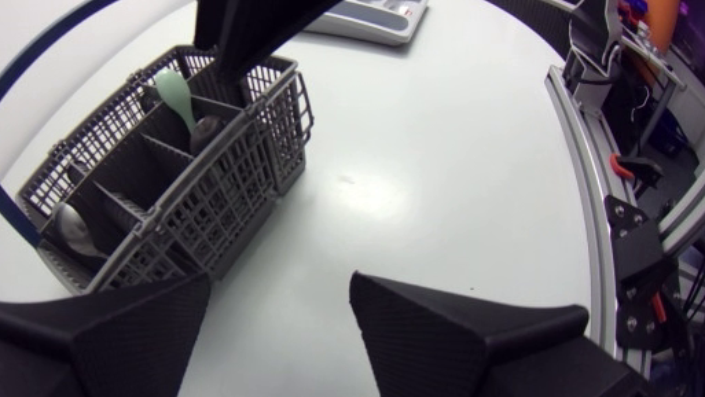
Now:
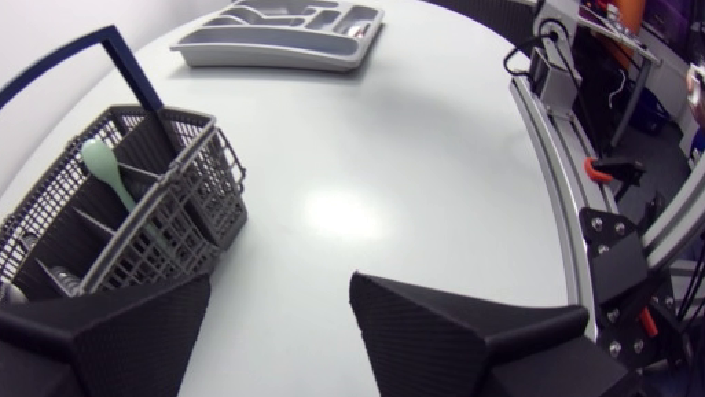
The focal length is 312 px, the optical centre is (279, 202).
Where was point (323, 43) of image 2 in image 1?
[375, 16]
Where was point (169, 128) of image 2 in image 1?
[243, 70]
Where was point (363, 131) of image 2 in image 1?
[413, 101]
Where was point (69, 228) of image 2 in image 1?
[133, 154]
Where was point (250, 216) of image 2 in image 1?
[308, 167]
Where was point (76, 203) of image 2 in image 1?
[143, 130]
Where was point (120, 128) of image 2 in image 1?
[183, 68]
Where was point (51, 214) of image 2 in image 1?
[104, 145]
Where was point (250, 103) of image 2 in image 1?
[303, 64]
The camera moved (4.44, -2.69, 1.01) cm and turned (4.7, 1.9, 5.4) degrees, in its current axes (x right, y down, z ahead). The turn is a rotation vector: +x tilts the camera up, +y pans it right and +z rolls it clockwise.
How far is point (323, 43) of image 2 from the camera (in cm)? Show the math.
In image 1: (375, 16)
Lens distortion: too large to triangulate
Depth by eye ≈ 48.3 cm
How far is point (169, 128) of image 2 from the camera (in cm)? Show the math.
In image 1: (243, 70)
Lens distortion: too large to triangulate
Depth by eye ≈ 25.8 cm
